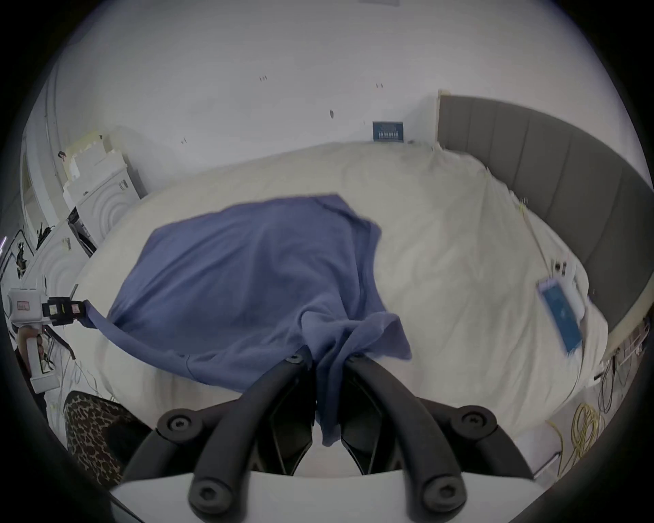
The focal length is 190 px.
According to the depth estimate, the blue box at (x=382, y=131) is 90.5 cm from the camera.
